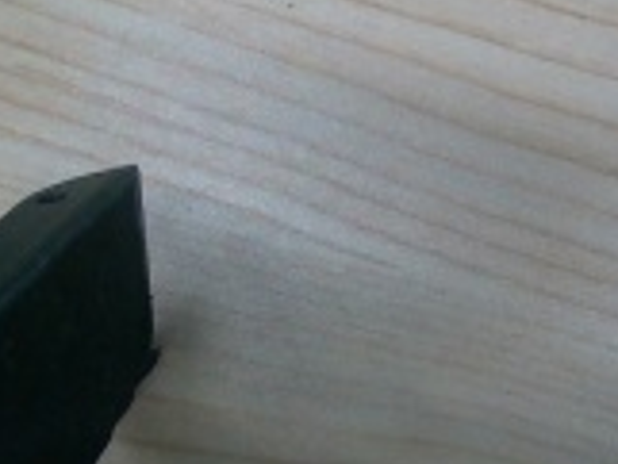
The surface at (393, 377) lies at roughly 0.100 meters from the camera.
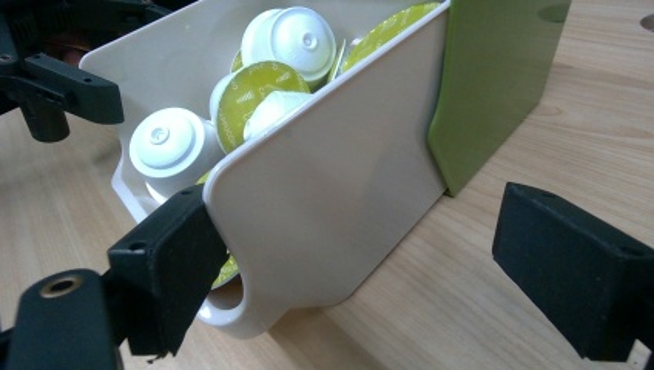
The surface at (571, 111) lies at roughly 0.233 meters from the camera.
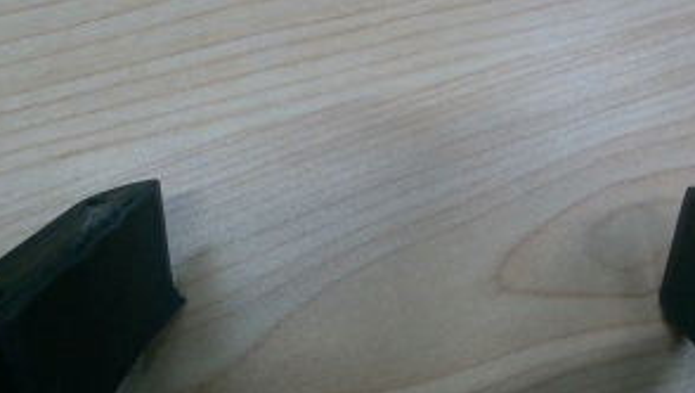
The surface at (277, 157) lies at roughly 0.109 meters from the camera.
